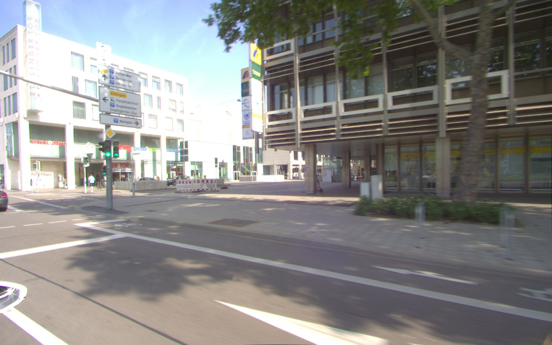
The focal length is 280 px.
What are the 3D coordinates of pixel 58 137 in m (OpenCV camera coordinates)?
(-33.70, -5.93, 43.61)

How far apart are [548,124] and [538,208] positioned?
3910 mm

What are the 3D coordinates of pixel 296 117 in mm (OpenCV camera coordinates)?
(1201, -3449, 16902)

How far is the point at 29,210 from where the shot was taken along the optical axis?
13.2 meters

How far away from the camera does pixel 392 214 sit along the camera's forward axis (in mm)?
9688

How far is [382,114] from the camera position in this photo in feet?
50.6

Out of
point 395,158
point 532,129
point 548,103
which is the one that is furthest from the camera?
point 395,158

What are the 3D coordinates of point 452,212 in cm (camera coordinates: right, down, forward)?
(535, 102, 856)

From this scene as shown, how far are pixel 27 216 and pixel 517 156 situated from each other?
23.4m

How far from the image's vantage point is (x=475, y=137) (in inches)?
356

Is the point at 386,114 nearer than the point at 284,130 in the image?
Yes

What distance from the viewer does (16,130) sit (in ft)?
130

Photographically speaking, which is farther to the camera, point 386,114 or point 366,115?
point 366,115

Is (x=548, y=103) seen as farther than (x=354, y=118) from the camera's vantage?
No

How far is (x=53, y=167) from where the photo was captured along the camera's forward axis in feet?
149

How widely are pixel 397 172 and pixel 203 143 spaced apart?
181 feet

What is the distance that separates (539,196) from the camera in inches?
544

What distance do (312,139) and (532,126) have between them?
32.8 feet

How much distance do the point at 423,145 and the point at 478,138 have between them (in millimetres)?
8819

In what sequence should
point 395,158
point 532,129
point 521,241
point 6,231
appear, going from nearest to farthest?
point 521,241 → point 6,231 → point 532,129 → point 395,158

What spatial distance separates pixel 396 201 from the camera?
954cm

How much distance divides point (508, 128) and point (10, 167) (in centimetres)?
5654

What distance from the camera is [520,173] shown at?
14954 mm
